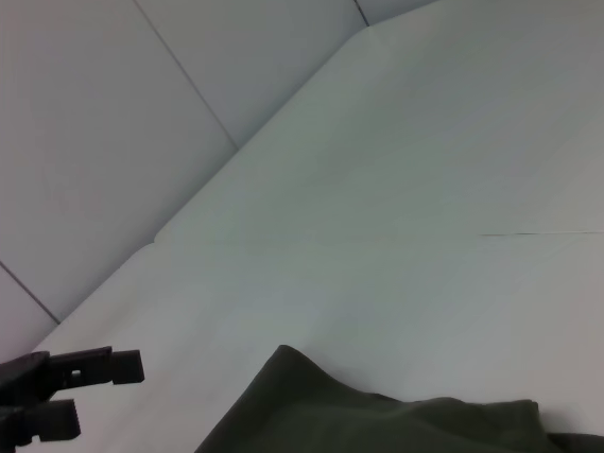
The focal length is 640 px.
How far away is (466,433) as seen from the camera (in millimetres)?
340

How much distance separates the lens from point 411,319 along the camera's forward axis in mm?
457

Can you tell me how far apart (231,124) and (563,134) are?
0.618m

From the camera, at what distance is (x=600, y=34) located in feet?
2.131

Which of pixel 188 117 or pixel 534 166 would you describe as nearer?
pixel 534 166

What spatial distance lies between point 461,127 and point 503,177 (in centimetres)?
13.2

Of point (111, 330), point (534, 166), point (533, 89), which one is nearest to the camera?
point (534, 166)

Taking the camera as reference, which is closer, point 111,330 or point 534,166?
point 534,166

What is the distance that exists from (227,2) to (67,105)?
319 mm

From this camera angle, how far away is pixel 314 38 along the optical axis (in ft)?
3.786

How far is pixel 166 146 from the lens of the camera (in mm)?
977

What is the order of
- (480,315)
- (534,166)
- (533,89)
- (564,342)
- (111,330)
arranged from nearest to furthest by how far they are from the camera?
(564,342)
(480,315)
(534,166)
(533,89)
(111,330)

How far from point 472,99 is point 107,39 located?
521 millimetres

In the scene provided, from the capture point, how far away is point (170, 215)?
981mm

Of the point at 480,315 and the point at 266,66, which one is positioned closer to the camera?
the point at 480,315

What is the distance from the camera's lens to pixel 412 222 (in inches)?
22.17

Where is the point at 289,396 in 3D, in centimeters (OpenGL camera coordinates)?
(-0.9, -11.7, -44.4)

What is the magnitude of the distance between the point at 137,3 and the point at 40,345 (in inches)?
19.48

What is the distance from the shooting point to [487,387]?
37.2cm

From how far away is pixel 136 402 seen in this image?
585 mm

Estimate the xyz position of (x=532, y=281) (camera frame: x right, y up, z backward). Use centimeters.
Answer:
(15.1, -3.6, -42.1)

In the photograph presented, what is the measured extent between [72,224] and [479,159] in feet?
1.861

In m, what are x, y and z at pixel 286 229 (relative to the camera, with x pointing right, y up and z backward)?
(-0.017, -0.003, -0.699)
